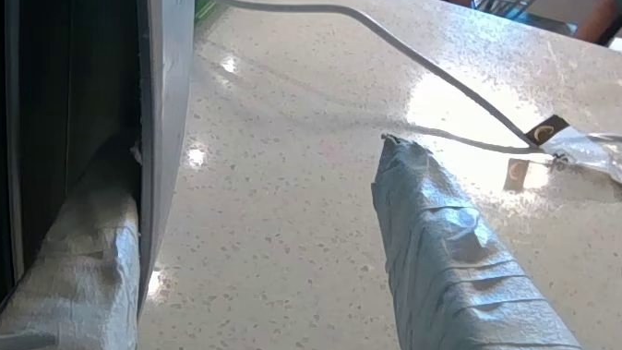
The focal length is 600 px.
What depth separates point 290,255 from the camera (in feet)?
1.172

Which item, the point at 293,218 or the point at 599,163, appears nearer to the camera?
the point at 293,218

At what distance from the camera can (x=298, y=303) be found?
0.331 metres

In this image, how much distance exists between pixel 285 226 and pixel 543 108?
0.341 meters

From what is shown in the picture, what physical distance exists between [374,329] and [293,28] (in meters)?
0.344

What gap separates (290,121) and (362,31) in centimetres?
20.5

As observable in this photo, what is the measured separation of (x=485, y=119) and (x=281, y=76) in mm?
187

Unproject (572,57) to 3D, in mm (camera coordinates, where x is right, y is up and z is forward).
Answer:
(289, 132, 730)

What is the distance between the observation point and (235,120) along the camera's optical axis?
442 millimetres

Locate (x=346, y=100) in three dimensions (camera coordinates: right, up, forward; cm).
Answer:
(2.7, 6.3, 51.4)

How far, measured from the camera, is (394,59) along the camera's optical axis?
1.969 ft

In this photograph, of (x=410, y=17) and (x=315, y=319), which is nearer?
(x=315, y=319)

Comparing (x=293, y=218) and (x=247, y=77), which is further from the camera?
(x=247, y=77)

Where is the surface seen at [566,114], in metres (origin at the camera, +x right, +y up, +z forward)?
(0.237, 0.058, 0.613)

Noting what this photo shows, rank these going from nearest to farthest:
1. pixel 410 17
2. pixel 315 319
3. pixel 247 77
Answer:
pixel 315 319 → pixel 247 77 → pixel 410 17

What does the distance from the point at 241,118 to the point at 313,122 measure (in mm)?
60

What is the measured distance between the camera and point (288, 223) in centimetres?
37.6

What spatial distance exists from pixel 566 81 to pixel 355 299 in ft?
1.431

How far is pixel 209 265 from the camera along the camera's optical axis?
33.0cm

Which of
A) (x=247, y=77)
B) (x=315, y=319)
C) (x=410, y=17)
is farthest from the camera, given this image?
(x=410, y=17)

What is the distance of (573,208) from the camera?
490mm

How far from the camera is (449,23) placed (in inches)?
28.14

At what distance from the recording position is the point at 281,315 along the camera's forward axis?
0.321 m
